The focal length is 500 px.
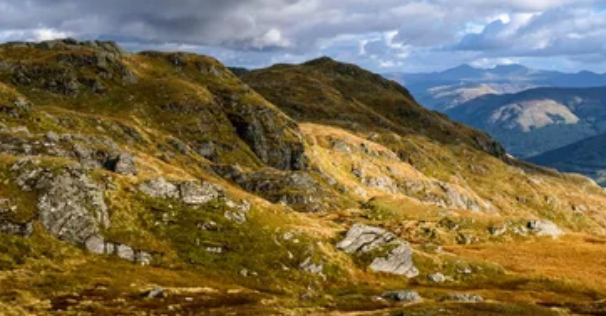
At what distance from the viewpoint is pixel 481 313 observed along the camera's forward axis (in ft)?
249

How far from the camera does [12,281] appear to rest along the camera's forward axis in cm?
7930

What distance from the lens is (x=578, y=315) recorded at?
264 feet

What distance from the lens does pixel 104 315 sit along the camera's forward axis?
70541 millimetres

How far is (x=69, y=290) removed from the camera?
3199 inches

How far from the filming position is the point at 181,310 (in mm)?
77458

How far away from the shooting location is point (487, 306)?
7909 centimetres

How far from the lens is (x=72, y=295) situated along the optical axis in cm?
7897

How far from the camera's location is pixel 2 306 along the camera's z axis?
59.1 meters
